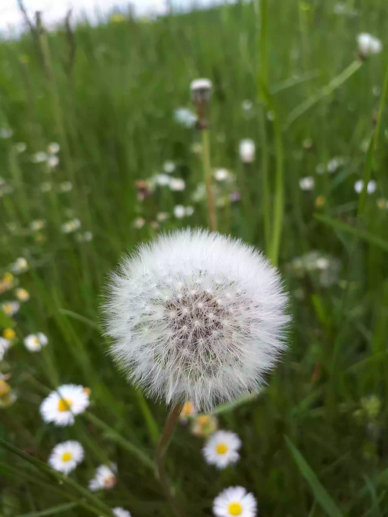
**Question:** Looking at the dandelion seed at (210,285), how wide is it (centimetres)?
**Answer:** To fit around the dandelion seed at (210,285), the fingers should spread 5.0 centimetres.

